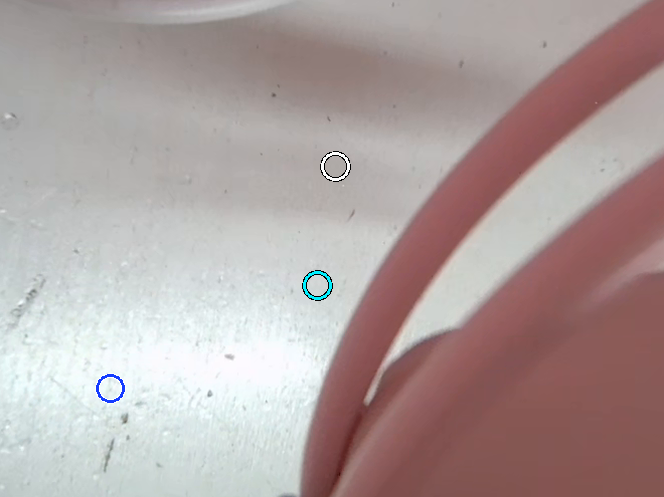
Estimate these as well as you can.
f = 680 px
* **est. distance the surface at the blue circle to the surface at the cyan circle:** 6.8 cm
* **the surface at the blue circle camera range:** 20.0 cm
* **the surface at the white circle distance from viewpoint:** 20.9 cm
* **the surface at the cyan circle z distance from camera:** 22.1 cm
